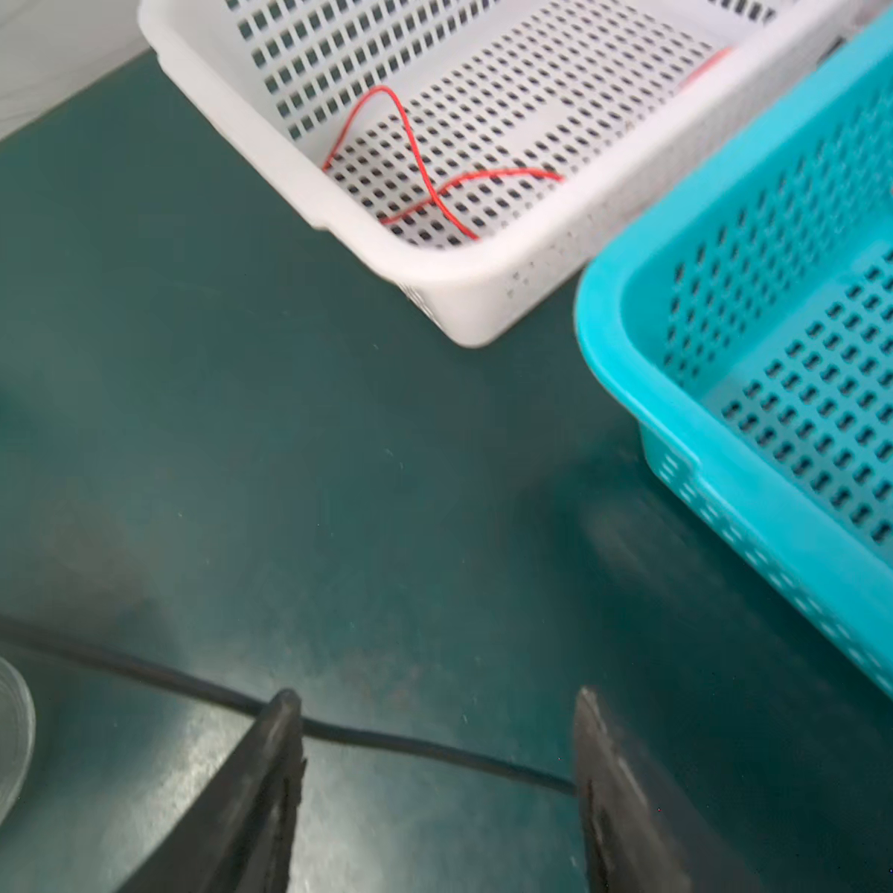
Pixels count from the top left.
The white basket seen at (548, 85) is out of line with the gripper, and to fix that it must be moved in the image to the left.
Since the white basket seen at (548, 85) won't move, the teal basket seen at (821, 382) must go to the left in the image to meet it.
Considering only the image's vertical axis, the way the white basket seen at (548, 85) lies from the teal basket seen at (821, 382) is up.
